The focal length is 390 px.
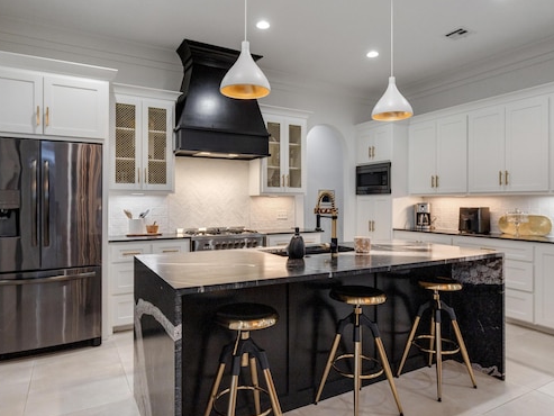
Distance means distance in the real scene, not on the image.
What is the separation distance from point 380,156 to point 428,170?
0.69 meters

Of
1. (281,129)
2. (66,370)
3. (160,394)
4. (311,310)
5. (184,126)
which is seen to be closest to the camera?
(160,394)

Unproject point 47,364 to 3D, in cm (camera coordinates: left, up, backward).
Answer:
(184, -125, -316)

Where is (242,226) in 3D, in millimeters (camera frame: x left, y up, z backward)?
(454, -234, -5069)

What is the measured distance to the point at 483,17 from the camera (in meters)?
3.63

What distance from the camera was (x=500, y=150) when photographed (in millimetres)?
4398

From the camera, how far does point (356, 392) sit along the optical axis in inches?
90.1

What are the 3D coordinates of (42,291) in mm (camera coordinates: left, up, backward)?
(1959, -693, -3261)

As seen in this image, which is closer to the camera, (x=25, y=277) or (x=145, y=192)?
(x=25, y=277)

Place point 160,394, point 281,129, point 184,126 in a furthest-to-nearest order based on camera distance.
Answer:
1. point 281,129
2. point 184,126
3. point 160,394

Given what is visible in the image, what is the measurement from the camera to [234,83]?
2.31 m

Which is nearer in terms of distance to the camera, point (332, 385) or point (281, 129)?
point (332, 385)

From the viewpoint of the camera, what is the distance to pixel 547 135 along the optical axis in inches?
156

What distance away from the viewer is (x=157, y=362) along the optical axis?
2008 mm

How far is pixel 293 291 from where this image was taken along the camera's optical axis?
2.51 m

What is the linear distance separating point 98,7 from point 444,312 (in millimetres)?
3933

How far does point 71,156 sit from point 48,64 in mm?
817

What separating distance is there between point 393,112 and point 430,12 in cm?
131

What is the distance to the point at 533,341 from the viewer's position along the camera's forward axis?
12.2 ft

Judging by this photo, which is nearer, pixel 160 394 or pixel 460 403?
pixel 160 394

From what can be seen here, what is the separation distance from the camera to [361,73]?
17.3 feet

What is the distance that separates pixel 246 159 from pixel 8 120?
2.63 metres

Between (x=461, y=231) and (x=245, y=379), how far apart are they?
3.61 m
